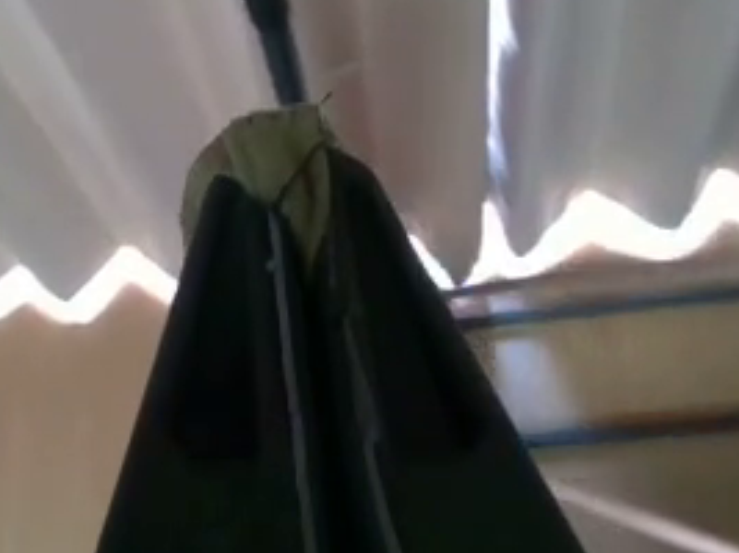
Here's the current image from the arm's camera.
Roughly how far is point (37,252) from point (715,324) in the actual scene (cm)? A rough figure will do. 88
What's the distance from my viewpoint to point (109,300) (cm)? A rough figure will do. 132
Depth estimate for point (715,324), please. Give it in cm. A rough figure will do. 123
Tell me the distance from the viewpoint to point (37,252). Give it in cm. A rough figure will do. 119
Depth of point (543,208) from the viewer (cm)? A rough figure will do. 118
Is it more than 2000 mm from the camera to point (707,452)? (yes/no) no
